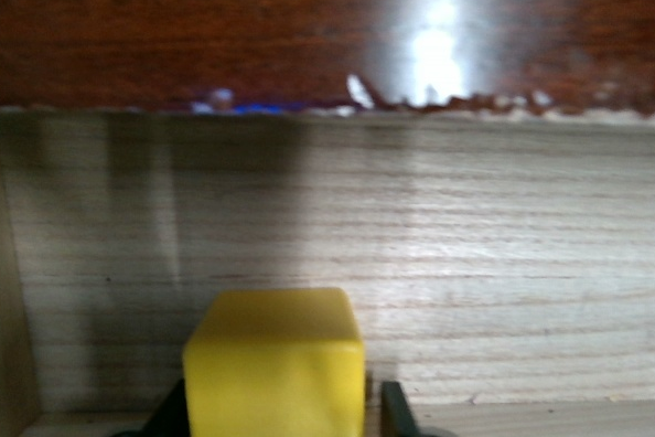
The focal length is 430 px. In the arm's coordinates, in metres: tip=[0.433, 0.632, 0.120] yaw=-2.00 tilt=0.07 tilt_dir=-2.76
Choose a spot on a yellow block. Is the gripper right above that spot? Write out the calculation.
Yellow block: at (276, 415)
Going straight down, the gripper lands at: (293, 401)
Gap right in the image ≈ -0.004 m
Gap up in the image ≈ 0.019 m (as if seen from straight overhead; perspective puts the point's pixel below the landing spot)
Image right, in the arm's axes = (cos(yaw), sin(yaw)) = (cos(-2.00), sin(-2.00)) = (-0.416, -0.909)
Image up, in the arm's axes = (-sin(yaw), cos(yaw)) = (0.909, -0.416)
Move = gap right × image right + gap up × image up = -0.004 × (-0.416, -0.909) + 0.019 × (0.909, -0.416) = (0.019, -0.004) m
Goal = tip + move = (0.433, 0.632) + (0.019, -0.004) = (0.452, 0.628) m
Distance to move = √(0.019² + (-0.004)²) = 0.019 m
Lined up (within 0.02 m)? 0.019 < 0.02, so yes
